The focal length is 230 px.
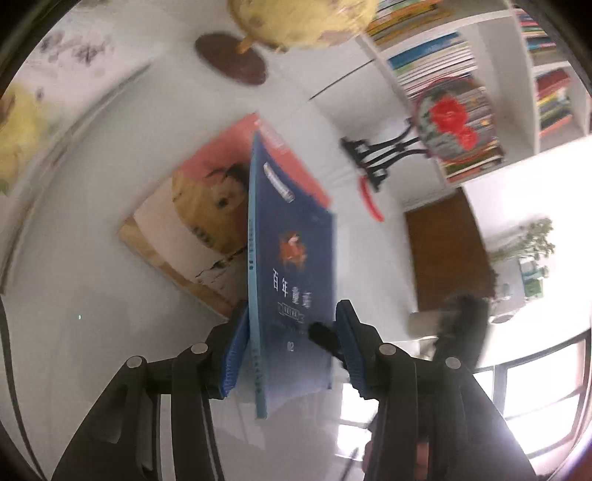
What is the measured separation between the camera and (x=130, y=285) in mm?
116

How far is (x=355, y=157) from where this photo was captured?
0.464 m

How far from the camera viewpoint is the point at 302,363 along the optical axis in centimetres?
17.4

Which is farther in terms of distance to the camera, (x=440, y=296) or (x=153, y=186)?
(x=440, y=296)

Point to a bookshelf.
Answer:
[463, 74]

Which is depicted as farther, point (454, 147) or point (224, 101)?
point (454, 147)

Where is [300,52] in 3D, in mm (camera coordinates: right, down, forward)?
(13, -376, 323)

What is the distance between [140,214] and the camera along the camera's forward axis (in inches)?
5.20

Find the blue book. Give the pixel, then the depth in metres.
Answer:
(292, 255), 0.189 metres

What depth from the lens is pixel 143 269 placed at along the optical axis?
0.413 ft

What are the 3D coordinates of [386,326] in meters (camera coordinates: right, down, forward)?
(0.168, 0.145, 0.368)

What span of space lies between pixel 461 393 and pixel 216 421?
0.518 feet

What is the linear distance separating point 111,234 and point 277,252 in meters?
0.121

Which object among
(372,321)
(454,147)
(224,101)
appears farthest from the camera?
(454,147)

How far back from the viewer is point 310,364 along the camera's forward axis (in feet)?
0.609

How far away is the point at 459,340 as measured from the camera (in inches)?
5.05

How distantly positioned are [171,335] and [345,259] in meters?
0.246

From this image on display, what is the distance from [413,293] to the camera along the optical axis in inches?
21.60

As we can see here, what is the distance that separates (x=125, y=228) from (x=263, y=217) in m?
0.099
